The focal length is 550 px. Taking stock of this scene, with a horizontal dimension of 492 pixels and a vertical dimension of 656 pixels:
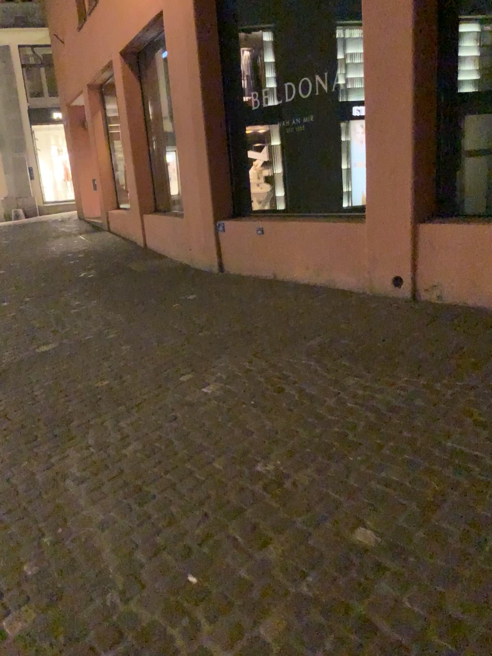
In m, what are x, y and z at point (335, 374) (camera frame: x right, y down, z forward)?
(0.55, 0.32, 3.29)

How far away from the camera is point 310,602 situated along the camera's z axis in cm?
166

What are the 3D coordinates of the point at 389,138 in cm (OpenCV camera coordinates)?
(121, -153, 458)

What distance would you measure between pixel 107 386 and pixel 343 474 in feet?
6.18

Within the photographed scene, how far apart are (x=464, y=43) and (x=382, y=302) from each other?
2.08 meters

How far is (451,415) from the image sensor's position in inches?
104

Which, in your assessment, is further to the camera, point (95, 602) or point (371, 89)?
point (371, 89)

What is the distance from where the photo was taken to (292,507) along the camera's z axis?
2123mm

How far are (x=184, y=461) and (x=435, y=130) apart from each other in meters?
3.47

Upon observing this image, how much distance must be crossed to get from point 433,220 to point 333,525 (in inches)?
127

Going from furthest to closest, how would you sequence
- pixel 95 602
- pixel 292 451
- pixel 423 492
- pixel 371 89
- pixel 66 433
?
pixel 371 89
pixel 66 433
pixel 292 451
pixel 423 492
pixel 95 602

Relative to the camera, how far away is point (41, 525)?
7.36 feet

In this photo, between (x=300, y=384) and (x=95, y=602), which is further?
(x=300, y=384)

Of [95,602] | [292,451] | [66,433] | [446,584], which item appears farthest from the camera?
[66,433]

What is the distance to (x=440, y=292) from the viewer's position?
449cm

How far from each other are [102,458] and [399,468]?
141 cm

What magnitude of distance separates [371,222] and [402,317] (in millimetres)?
1139

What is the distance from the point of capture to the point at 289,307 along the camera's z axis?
4789 mm

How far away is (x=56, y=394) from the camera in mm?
3609

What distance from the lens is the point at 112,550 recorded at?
2.03m

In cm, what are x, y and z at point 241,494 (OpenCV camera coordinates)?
(-2, 71, 225)

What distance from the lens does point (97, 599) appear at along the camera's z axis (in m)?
1.80

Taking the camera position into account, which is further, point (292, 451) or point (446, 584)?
point (292, 451)
